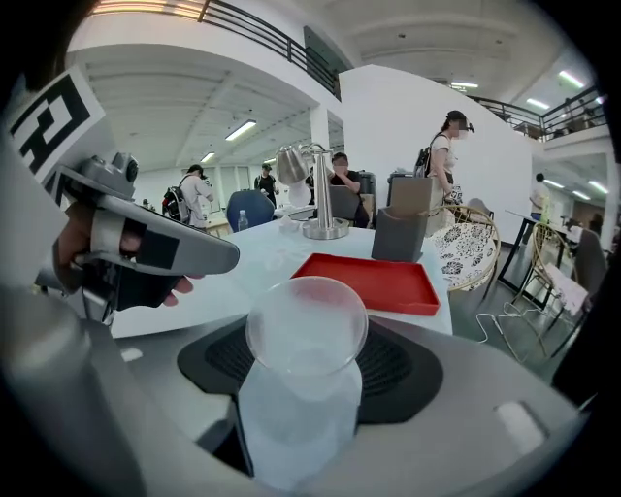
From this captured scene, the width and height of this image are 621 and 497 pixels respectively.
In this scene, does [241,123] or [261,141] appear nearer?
[241,123]

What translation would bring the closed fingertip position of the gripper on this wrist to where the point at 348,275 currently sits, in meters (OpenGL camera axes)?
(0.072, 0.004, -0.125)

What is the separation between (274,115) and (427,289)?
3945 millimetres

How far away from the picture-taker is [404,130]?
6.478 ft

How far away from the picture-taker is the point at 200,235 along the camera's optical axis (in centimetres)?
8.4

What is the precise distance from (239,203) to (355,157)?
8.557 ft

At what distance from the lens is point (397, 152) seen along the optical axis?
86.17 inches

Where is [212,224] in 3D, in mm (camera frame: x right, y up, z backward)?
(-1355, 291, -1864)

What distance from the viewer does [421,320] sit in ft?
0.44

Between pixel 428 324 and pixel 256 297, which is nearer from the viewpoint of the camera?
pixel 428 324

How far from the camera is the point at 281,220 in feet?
1.61

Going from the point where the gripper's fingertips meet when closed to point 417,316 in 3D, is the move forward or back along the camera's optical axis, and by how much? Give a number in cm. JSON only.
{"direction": "forward", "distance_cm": 3.3}

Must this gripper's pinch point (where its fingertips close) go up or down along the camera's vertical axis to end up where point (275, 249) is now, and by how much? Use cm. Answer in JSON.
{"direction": "up", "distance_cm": 4.1}

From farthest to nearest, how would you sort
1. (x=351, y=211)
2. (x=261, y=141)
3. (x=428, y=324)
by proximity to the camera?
(x=261, y=141) → (x=351, y=211) → (x=428, y=324)

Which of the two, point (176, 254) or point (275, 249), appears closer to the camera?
point (176, 254)

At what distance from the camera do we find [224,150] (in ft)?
13.66

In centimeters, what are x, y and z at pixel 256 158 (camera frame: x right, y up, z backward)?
(-190.0, 317.3, -477.5)

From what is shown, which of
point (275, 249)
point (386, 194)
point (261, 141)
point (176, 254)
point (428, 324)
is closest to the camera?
point (176, 254)

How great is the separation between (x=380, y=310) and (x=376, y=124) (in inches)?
133.38

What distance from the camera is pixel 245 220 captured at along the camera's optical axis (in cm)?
105.7

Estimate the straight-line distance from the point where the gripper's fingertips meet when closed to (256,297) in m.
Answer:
0.12

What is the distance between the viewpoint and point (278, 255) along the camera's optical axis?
32.5 centimetres

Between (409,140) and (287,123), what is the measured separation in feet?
8.91

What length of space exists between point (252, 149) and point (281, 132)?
1.38m

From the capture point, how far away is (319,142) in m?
2.27

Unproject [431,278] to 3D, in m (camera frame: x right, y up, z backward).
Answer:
(0.201, -0.054, -0.197)

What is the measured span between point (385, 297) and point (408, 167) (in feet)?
9.81
